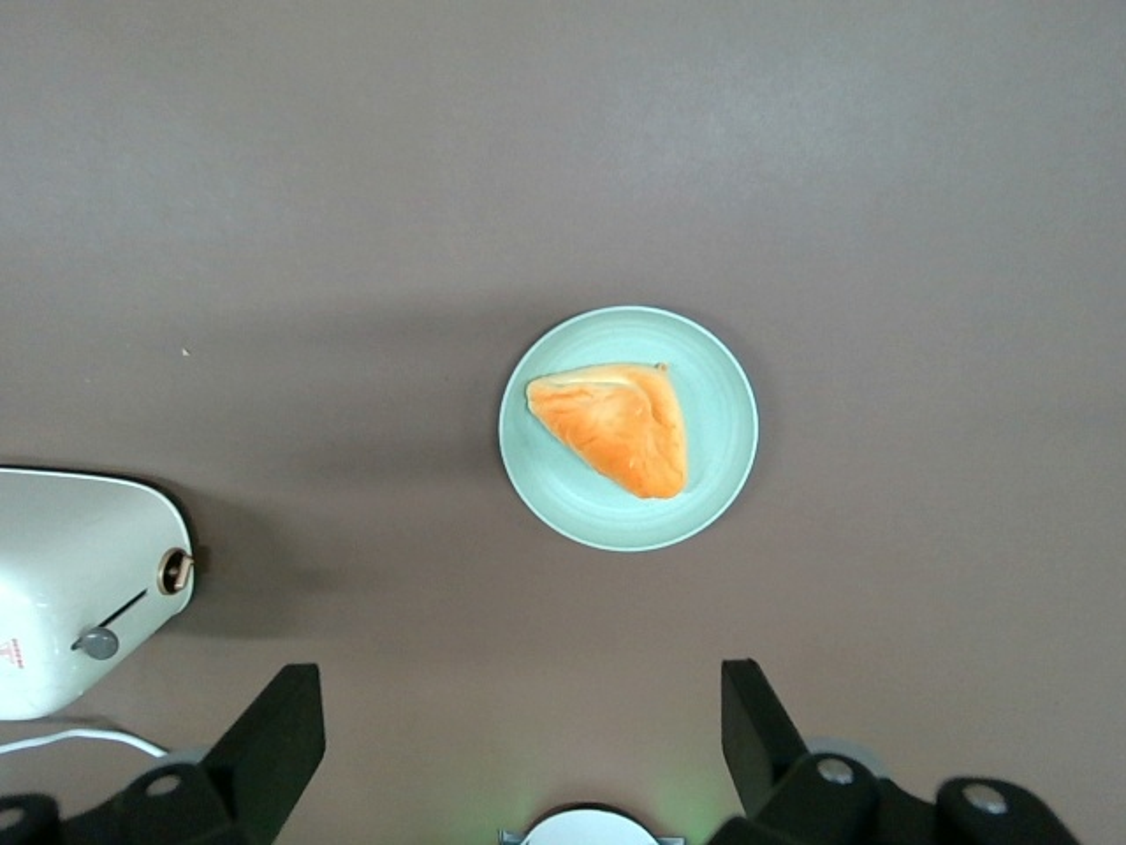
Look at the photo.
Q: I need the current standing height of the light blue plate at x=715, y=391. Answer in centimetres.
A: about 1.5 cm
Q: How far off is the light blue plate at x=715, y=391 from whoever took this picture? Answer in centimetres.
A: about 52.8 cm
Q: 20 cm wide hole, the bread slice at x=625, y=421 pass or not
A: yes
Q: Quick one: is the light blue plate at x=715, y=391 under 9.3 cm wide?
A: no
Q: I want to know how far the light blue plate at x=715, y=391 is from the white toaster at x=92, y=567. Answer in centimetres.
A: about 47.7 cm
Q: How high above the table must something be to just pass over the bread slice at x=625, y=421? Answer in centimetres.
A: about 4.1 cm
